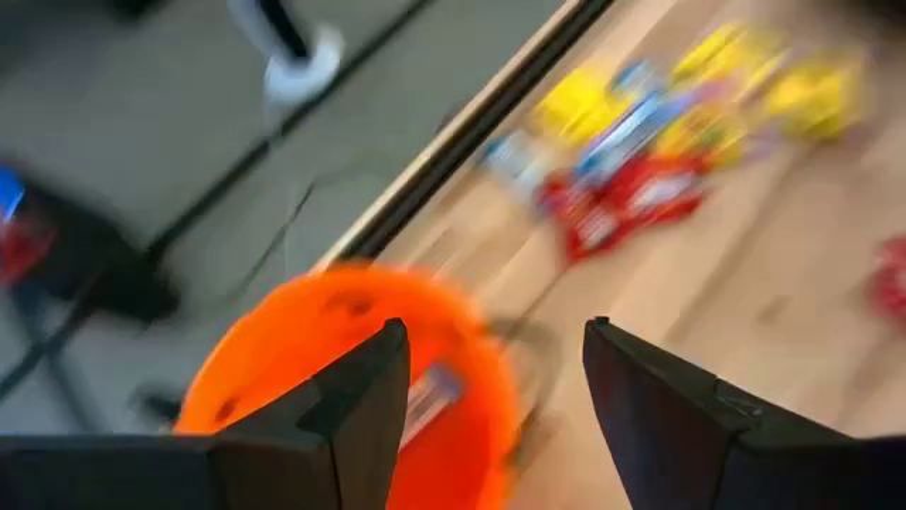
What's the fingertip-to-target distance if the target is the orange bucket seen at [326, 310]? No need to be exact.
21 cm
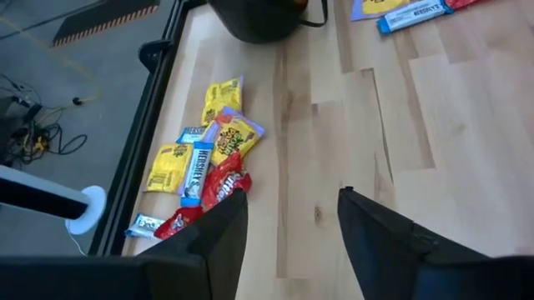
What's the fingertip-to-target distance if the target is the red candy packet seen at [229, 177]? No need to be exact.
24 cm
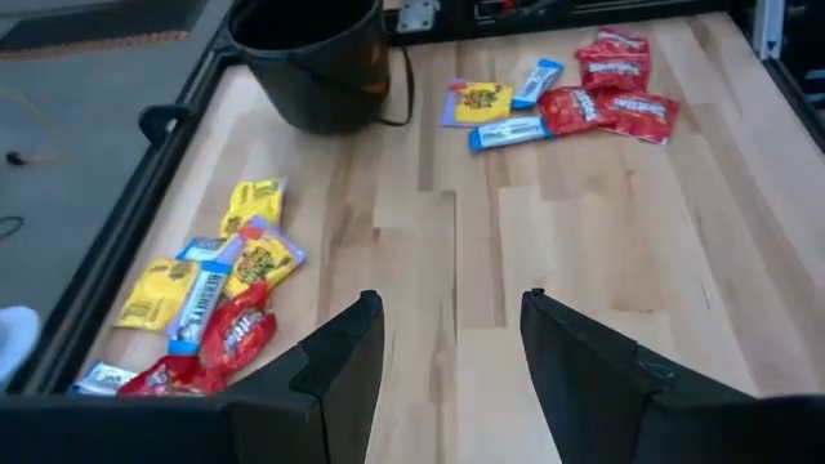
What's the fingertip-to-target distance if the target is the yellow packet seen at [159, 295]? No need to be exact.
41 cm
